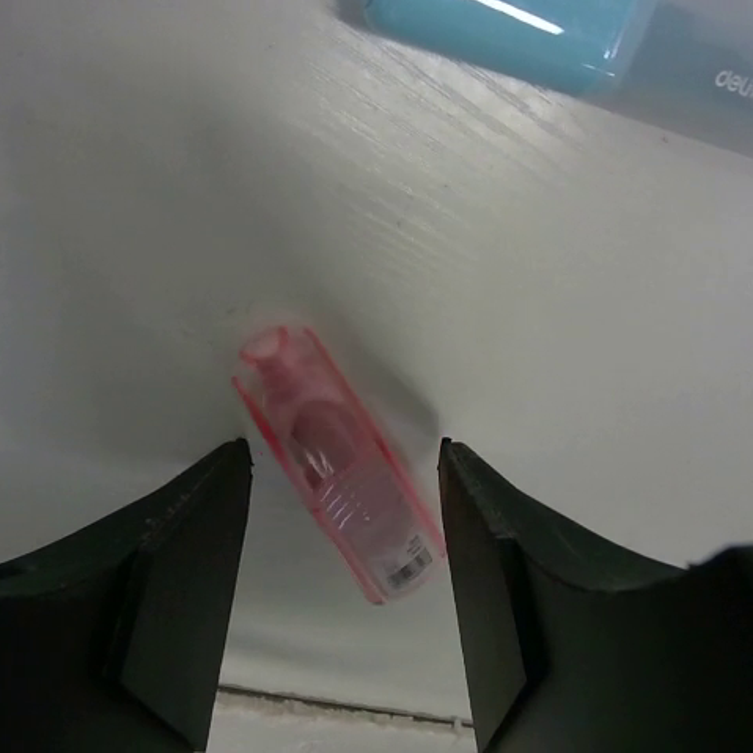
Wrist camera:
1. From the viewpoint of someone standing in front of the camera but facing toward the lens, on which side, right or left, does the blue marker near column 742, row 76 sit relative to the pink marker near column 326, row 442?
left
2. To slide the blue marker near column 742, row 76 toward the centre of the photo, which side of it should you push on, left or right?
right
